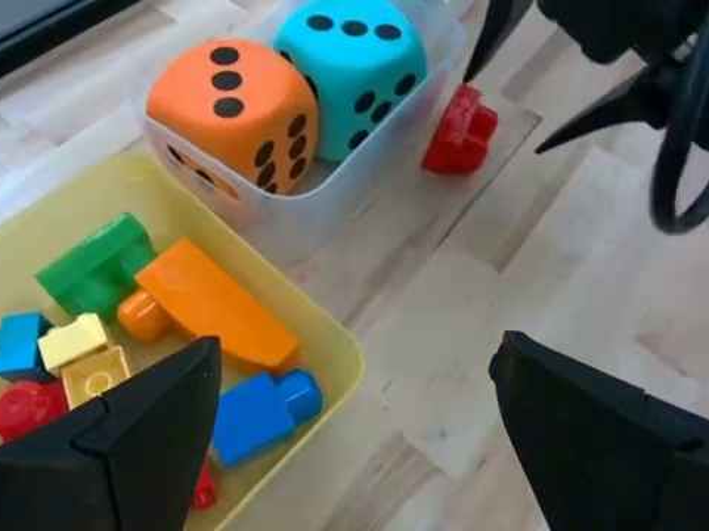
Prompt: Does the yellow translucent tray @ 331,347 lie closer than 30 cm to the tips of the claw?
Response: yes

